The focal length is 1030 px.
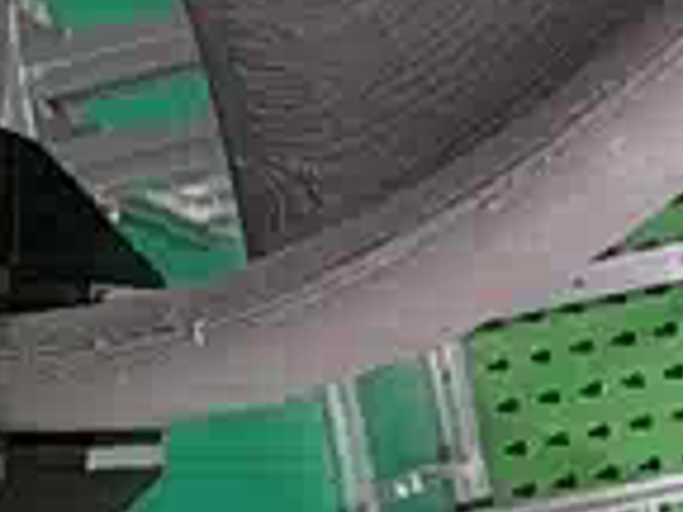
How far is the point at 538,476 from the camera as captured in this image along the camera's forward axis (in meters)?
1.157

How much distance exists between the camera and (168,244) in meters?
0.585

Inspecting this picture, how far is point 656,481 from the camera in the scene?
0.720 m

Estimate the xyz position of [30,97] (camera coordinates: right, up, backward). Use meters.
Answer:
(-0.113, 0.058, -0.431)

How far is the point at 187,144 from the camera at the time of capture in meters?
0.409

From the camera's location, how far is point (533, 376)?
117.7 cm

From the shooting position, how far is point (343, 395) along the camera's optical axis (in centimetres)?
78.0

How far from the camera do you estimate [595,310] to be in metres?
1.169

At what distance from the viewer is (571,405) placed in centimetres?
116.0

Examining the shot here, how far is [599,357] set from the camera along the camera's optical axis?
1159 mm
